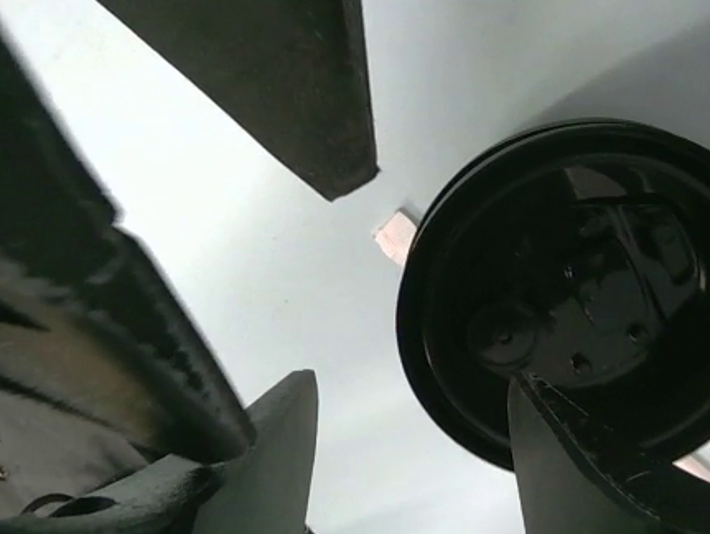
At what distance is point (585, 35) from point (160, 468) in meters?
0.131

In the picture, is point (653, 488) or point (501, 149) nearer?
point (653, 488)

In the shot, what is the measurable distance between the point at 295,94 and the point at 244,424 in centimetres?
5.2

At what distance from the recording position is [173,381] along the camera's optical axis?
6.9 centimetres

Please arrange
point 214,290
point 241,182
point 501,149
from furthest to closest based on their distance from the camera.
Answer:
point 214,290 → point 241,182 → point 501,149

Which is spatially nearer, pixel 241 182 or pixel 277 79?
pixel 277 79

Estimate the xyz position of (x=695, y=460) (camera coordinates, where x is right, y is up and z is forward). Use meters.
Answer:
(0.107, -0.061, 0.190)

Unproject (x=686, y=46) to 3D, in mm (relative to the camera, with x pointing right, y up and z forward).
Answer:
(76, 51, 145)

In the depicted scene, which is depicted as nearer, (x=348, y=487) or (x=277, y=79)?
(x=277, y=79)

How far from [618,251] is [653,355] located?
3.1cm

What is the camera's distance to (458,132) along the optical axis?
6.78 inches

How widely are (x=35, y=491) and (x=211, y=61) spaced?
0.900 ft

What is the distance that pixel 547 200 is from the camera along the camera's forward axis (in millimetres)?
151

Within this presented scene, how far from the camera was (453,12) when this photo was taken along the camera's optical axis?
16.0 cm

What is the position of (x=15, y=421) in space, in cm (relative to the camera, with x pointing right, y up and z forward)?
(-14.7, -6.7, 28.8)

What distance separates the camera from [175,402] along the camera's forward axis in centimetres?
7.1

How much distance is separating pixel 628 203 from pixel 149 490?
0.121 meters

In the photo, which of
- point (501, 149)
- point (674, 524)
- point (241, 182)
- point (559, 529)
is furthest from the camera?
point (241, 182)

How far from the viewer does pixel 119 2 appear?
0.102 metres

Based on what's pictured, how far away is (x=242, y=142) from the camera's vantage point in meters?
0.196

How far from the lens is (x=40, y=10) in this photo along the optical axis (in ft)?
0.652

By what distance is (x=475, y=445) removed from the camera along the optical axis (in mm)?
159

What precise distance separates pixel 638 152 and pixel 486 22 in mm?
51
